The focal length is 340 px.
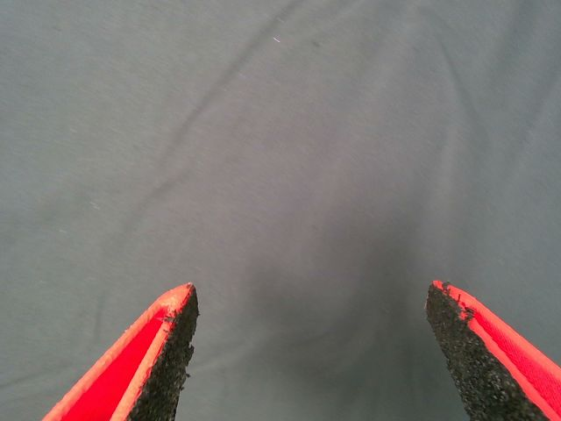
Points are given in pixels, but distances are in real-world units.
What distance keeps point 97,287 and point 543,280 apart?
0.24 m

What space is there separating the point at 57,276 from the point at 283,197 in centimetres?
12.8

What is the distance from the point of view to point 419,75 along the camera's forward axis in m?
0.17

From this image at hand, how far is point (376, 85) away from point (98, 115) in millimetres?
141

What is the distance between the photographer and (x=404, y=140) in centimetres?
17.1

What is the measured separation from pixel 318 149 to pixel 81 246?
0.13 metres

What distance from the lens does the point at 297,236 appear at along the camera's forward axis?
177 millimetres

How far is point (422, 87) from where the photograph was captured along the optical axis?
6.60 inches

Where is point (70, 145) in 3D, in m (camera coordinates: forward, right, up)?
(0.171, -0.109, 0.037)

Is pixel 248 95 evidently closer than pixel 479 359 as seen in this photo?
No

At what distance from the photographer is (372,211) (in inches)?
6.88

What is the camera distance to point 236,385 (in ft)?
0.61

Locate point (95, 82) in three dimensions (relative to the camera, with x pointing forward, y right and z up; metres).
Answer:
(0.168, -0.095, 0.067)

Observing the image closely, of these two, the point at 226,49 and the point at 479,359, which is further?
the point at 226,49

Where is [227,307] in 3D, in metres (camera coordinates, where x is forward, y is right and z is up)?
(0.181, -0.030, -0.048)

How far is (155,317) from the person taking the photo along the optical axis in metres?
0.08

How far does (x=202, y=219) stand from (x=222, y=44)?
0.289 feet

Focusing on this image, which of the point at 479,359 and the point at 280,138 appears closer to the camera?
the point at 479,359

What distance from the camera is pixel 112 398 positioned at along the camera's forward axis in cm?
6.2

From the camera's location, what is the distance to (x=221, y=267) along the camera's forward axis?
179 millimetres

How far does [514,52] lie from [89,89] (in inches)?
8.43
